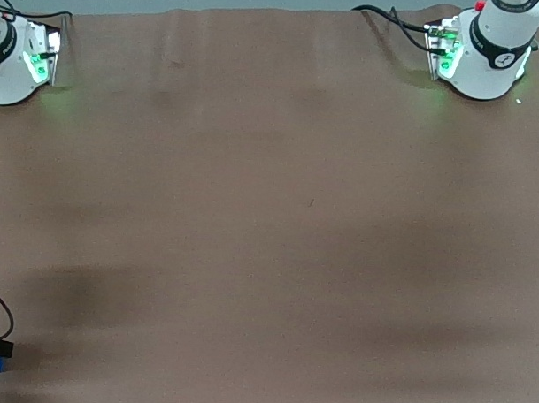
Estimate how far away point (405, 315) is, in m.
1.107
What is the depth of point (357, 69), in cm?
131.1
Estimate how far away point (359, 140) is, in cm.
124.5
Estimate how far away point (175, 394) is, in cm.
106.4
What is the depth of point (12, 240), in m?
1.183
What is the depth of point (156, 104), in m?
1.286
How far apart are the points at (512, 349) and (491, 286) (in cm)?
12.5
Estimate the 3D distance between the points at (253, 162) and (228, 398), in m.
0.499
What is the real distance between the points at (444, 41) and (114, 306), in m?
0.927
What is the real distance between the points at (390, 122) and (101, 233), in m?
0.661
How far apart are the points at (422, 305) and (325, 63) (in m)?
0.592
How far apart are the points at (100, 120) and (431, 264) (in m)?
0.762
